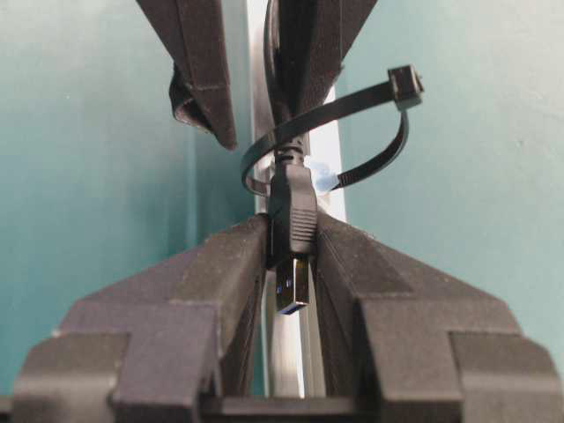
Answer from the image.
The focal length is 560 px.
Input: Depth reading at the silver rail? Write numbers in words.
Output: Nineteen centimetres
Input: Check: the spot at pixel (130, 386) nearer than 20 centimetres to camera? (Y/N)
Output: Y
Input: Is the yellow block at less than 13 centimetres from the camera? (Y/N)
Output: Not found
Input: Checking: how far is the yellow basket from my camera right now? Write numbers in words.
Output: No yellow basket in this image
Input: Judging from the image, how far is the spot at pixel (452, 288) from the spot at pixel (188, 32)? Write numbers in words.
Output: Seven centimetres
